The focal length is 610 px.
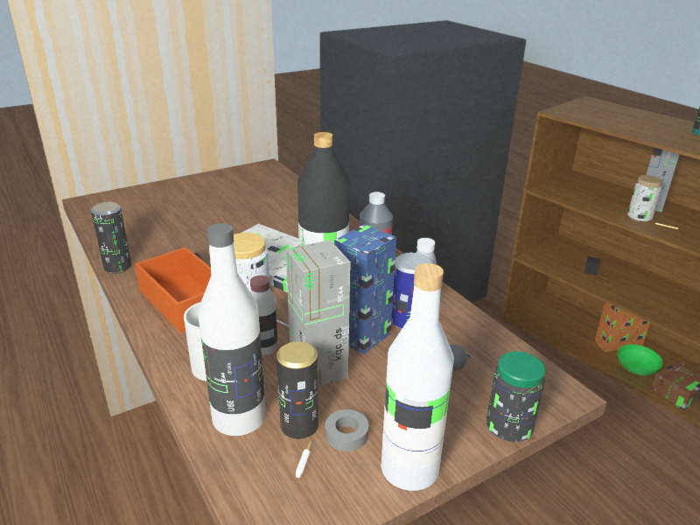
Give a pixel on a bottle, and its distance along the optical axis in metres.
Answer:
(231,341), 0.762 metres

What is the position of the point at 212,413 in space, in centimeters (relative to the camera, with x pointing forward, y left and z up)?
(84.7, 19.1, -20.9)

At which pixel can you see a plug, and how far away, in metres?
[303, 461], 0.795 metres

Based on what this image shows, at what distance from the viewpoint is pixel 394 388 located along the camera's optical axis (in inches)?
27.73

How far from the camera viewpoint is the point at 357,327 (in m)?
0.98

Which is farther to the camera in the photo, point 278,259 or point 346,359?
point 278,259

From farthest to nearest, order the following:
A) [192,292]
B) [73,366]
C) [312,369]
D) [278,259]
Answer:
[73,366] > [278,259] > [192,292] > [312,369]

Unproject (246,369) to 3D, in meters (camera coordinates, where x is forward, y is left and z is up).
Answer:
(0.793, 0.134, -0.139)

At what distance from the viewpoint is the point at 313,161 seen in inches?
39.09

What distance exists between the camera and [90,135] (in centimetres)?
145.7

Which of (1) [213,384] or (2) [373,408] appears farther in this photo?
(2) [373,408]

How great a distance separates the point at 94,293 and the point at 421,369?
1.23 m

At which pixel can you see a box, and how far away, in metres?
(369,284), 0.937 metres

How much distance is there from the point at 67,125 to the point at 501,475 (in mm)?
1428

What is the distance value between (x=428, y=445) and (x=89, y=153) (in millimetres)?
1142

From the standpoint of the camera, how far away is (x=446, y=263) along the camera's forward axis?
2220mm

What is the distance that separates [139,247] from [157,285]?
27.0cm

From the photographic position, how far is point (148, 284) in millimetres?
1095

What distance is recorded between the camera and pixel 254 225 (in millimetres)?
1388

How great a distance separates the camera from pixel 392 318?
1.06 m
